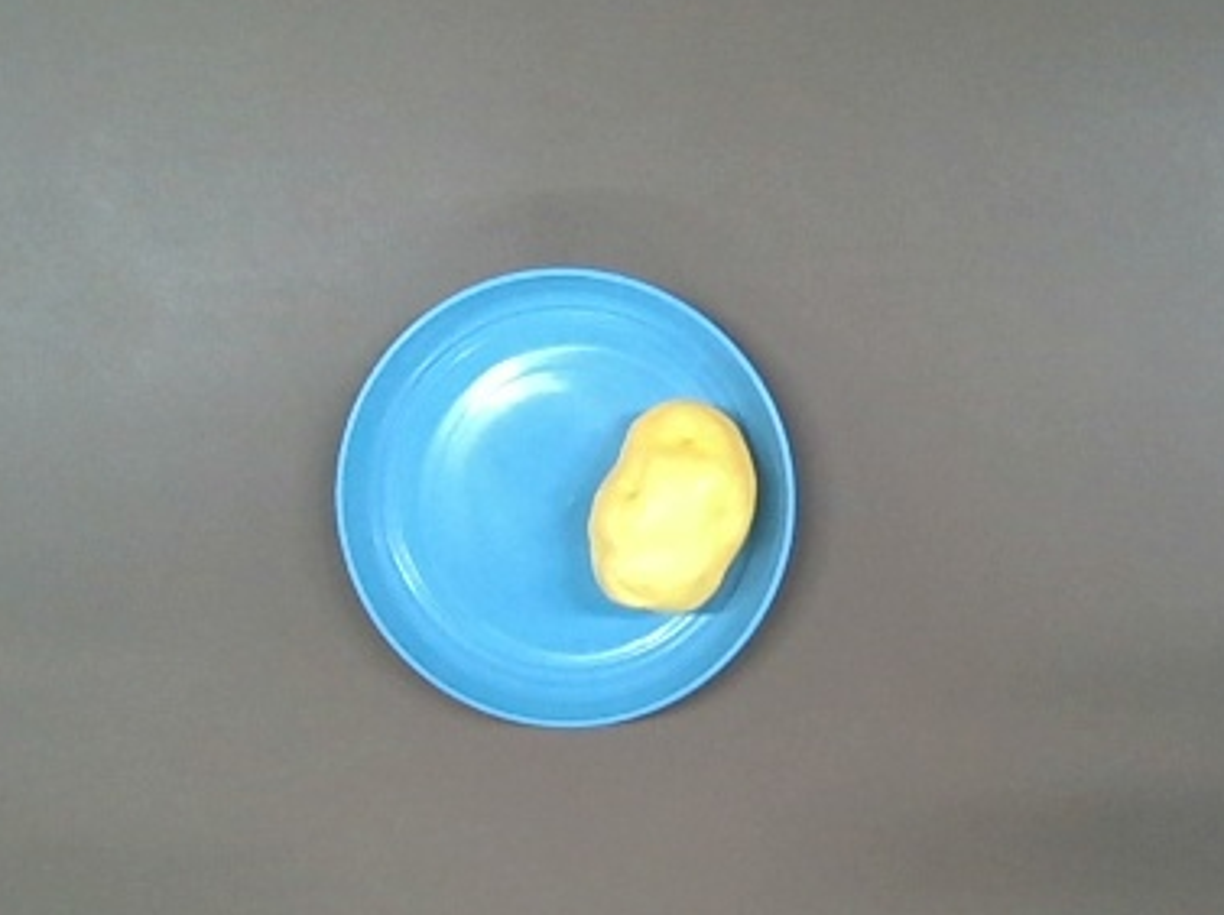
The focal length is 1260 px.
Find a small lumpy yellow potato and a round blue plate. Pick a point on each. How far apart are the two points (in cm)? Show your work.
Small lumpy yellow potato: at (670, 517), depth ≈ 51.6 cm
Round blue plate: at (491, 420), depth ≈ 56.1 cm
Difference in the image plane ≈ 9.1 cm
Depth difference = 56.1 − 51.6 = 4.5 cm
Total distance = √(difference in the image plane² + depth difference²) = √(9.1² + 4.5²) = 10.2 cm
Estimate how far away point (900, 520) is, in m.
0.56
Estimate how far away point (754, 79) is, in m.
0.54
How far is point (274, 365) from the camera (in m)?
0.56
